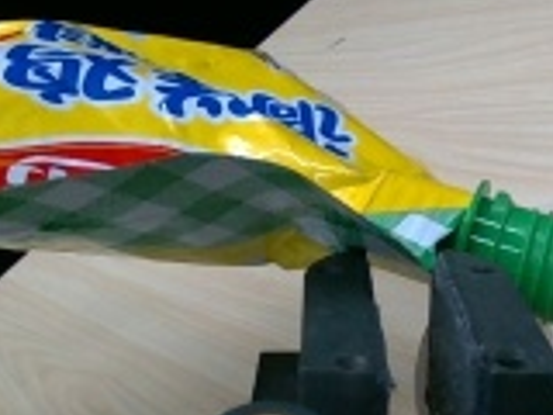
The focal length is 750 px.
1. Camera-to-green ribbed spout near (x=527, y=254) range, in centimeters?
10.5 cm
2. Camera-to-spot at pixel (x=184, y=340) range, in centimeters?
35.6 cm
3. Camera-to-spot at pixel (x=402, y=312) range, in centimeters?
29.1 cm
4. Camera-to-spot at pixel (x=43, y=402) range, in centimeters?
37.6 cm
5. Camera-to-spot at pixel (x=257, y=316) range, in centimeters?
34.1 cm
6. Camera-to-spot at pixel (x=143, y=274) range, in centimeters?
42.9 cm
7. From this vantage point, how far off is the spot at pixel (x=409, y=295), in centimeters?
29.8 cm
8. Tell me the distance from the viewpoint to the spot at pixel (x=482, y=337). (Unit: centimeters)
7.9 cm
